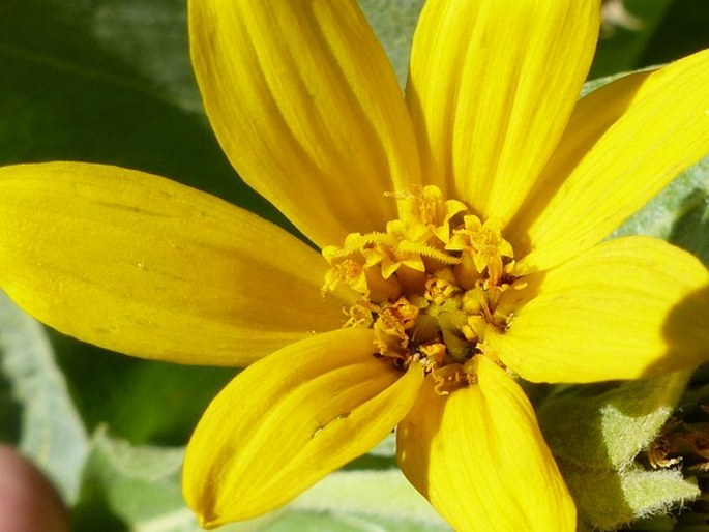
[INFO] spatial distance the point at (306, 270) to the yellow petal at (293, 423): 2.1 centimeters
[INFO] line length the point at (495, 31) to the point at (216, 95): 2.6 centimeters
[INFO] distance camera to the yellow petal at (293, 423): 13.4 centimeters
